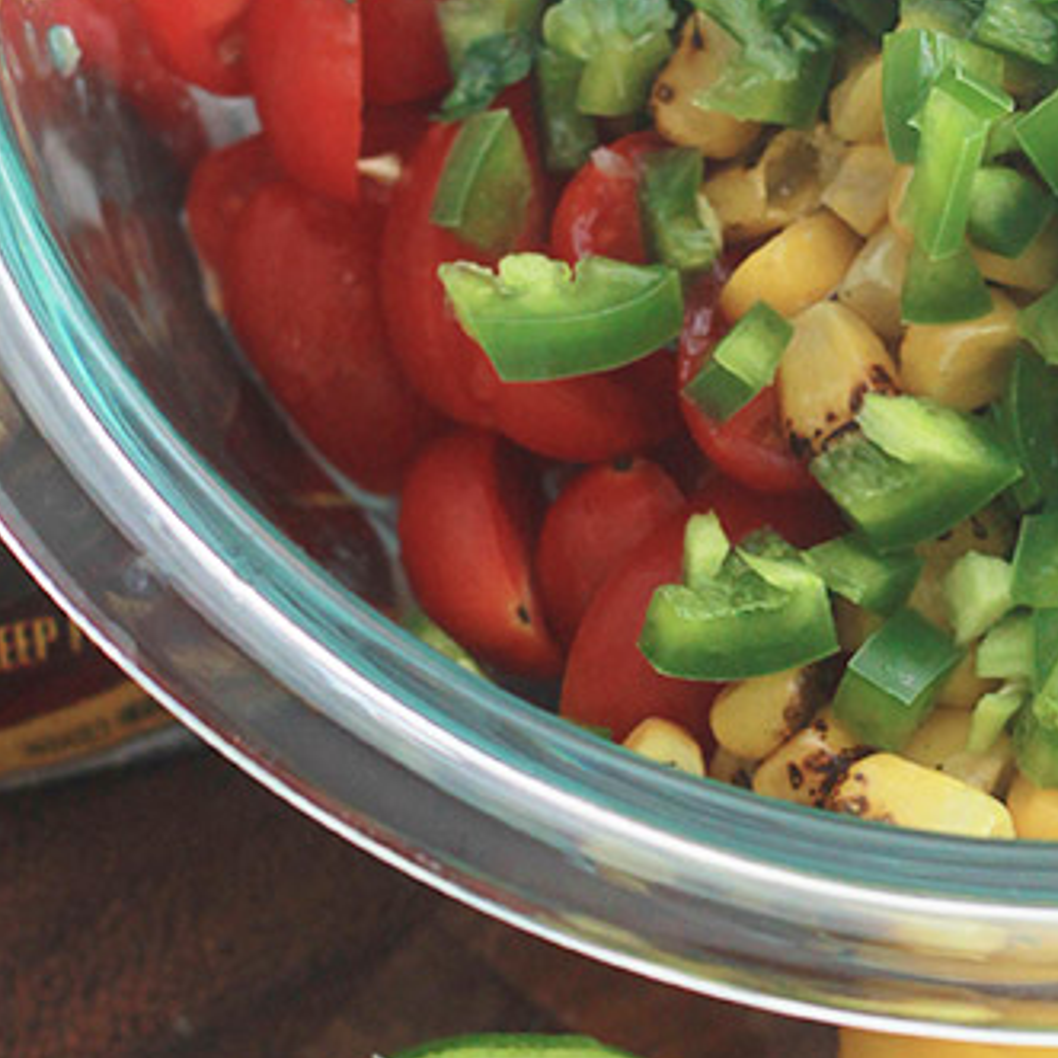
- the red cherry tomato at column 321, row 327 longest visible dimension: 26 millimetres
